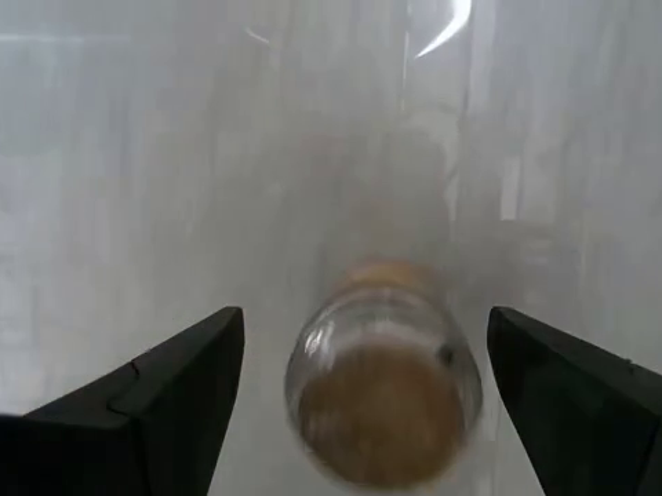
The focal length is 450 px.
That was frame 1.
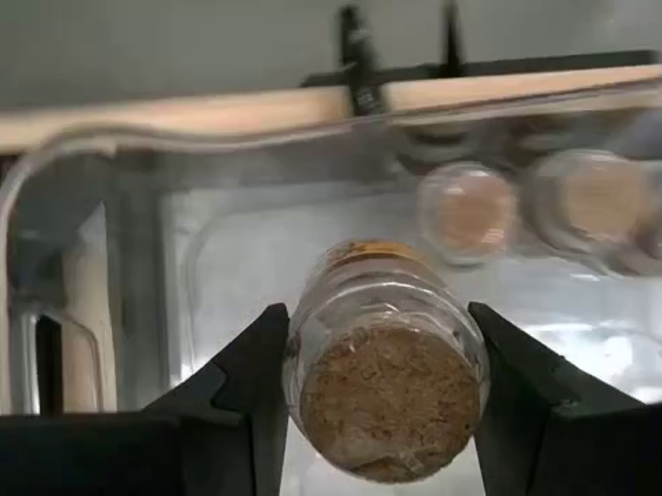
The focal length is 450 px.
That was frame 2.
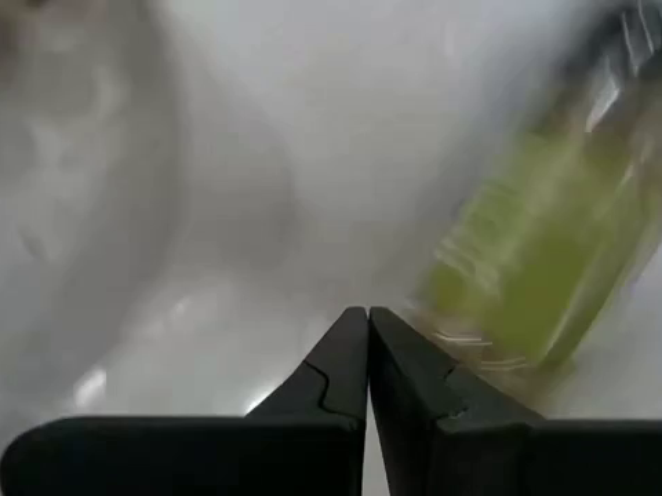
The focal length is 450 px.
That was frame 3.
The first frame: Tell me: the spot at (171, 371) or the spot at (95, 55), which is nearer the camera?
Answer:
the spot at (171, 371)
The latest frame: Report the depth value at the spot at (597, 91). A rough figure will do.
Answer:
5 inches
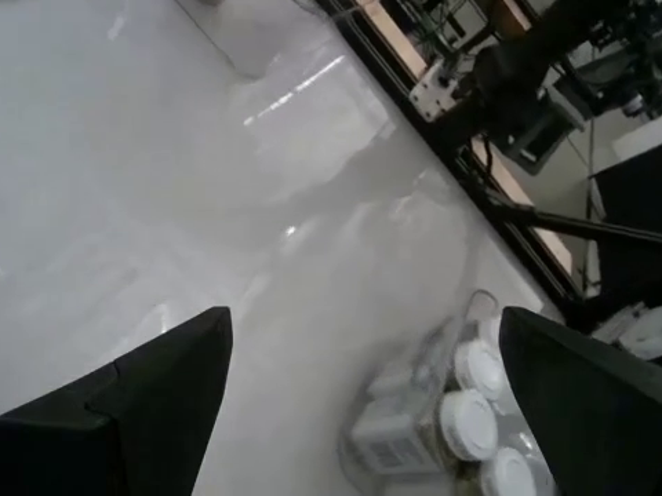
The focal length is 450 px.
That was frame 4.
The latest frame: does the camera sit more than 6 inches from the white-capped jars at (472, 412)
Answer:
yes
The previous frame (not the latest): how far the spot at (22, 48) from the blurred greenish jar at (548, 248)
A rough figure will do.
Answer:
7 inches
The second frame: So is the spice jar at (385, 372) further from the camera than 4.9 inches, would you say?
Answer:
no
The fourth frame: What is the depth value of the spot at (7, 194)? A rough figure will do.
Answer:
11 inches
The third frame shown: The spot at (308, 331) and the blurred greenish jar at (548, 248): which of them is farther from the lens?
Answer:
the spot at (308, 331)
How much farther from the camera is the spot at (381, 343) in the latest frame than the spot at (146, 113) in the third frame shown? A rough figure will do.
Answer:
11 inches
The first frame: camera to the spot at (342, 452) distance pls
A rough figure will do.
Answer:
3 inches
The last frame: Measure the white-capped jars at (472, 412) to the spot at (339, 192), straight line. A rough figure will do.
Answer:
10 inches
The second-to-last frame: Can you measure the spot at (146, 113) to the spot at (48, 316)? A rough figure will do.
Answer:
3 inches
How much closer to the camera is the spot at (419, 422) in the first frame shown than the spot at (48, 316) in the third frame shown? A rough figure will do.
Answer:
3 inches
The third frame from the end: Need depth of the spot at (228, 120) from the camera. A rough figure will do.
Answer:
9 inches
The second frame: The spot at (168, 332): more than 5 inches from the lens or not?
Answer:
yes
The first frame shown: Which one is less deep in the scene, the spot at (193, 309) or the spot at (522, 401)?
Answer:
the spot at (522, 401)
